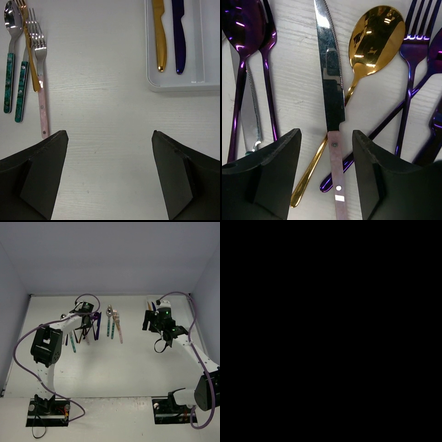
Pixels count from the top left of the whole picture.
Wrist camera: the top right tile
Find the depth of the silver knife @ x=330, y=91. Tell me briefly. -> It's roughly 0.159 m from the lens.
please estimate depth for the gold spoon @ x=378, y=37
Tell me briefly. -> It's roughly 0.136 m from the lens.
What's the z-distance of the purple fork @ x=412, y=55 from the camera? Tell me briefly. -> The camera is 0.146 m from the purple fork @ x=412, y=55.
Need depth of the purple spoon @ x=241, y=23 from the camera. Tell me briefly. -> Looks like 0.135 m.
